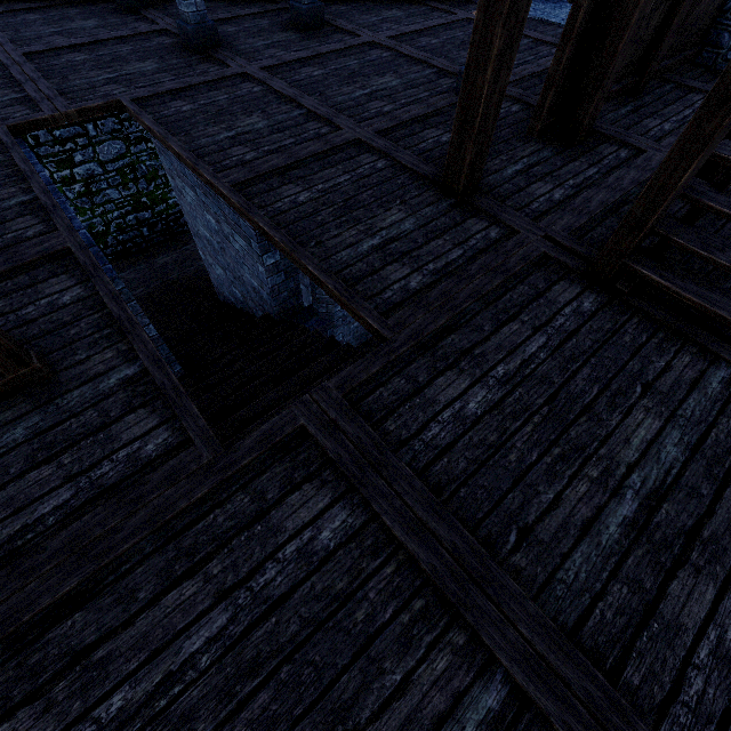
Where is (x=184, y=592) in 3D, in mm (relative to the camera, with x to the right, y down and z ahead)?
(-999, 1252, 2018)

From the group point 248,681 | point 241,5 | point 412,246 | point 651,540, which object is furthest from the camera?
point 241,5

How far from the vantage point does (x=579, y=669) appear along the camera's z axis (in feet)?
6.07

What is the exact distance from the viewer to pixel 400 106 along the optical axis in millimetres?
5707

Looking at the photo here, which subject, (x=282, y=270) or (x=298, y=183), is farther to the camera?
(x=282, y=270)

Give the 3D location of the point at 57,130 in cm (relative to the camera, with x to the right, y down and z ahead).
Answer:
(-886, -675, 1052)

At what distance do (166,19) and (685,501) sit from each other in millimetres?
11711

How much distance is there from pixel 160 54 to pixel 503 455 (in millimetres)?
8933

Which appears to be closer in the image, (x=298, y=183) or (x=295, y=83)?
(x=298, y=183)

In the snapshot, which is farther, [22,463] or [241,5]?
[241,5]

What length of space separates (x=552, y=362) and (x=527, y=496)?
1.17m

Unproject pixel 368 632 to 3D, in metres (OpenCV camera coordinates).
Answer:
(0.02, 1.41, 1.94)

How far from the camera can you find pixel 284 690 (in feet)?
5.90

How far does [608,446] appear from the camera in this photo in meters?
2.58

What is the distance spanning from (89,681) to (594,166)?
6.76 meters

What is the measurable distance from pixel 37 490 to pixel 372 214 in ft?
12.2

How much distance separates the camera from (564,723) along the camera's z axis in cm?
173

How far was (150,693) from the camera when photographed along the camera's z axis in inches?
70.0

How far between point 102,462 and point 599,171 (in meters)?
6.16

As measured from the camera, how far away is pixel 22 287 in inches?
130

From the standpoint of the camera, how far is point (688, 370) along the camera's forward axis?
2.97 m

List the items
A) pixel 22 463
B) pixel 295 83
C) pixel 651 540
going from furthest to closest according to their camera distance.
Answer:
pixel 295 83 → pixel 22 463 → pixel 651 540

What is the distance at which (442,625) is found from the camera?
196 centimetres
